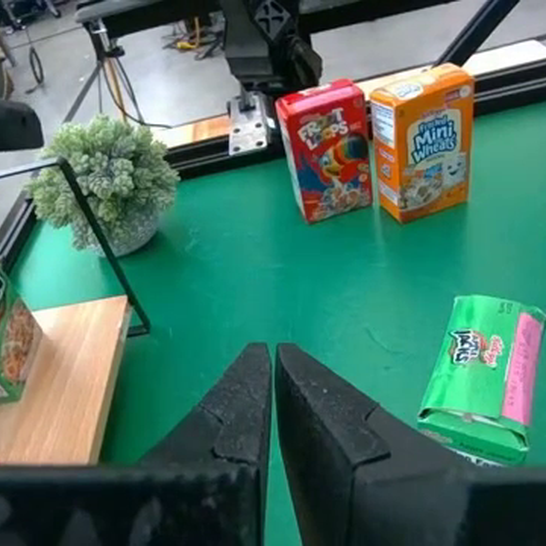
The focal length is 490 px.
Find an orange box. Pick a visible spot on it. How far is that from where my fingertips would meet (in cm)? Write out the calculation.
Where the fingertips would meet: at (273, 363), depth ~ 11.0 cm
Orange box: at (423, 100), depth ~ 39.7 cm
Forward = object depth - fingertip depth = 39.7 - 11.0 = 28.7 cm
Right of the fingertips ~ 15.0 cm
Down from the fingertips ~ -16.3 cm
Straight-line distance = sqrt(forward**2 + right**2 + down**2) = sqrt(28.7**2 + 15.0**2 + (-16.3)**2) = 36.3 cm
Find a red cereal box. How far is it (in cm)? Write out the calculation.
Pixel: (322, 114)
Opposite edges: (317, 87), (343, 212)
Size in the image = sqrt((343 - 317)**2 + (212 - 87)**2) = 128 px
Real size ~ 12.4 cm
Distance = focal length * real size / size in the image = 490 * 12.4 / 128 = 47.5 cm
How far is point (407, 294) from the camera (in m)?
0.40
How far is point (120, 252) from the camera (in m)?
0.54
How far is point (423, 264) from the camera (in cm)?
42.4
